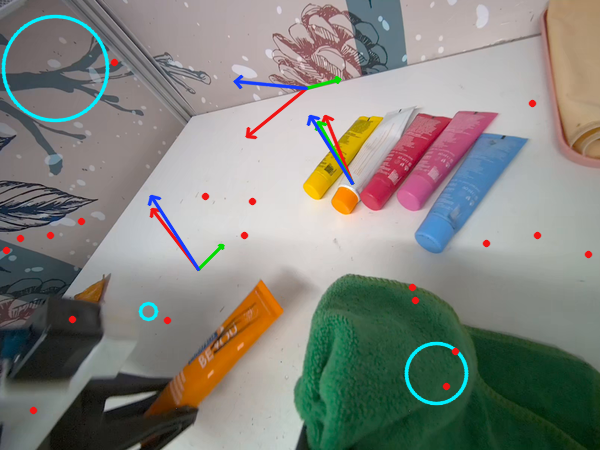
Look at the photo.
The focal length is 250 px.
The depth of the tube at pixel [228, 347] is 0.216 m.
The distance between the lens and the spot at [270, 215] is 0.359 m.
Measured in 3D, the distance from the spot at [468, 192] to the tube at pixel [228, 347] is 0.248 m.
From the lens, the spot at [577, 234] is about 0.179 m away.
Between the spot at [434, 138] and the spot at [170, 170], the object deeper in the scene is the spot at [170, 170].
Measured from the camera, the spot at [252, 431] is 0.233 m away.
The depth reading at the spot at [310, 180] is 0.321 m.
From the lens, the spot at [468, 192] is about 0.219 m away.
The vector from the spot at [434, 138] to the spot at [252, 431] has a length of 0.339 m.
